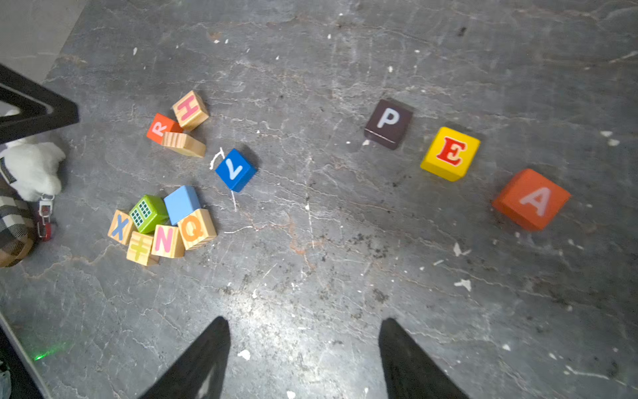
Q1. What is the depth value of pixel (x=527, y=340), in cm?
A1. ~15.9 cm

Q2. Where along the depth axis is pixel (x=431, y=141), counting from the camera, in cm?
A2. ~19.2 cm

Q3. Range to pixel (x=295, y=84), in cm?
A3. ~23.3 cm

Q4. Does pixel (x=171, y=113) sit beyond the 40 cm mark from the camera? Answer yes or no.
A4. no

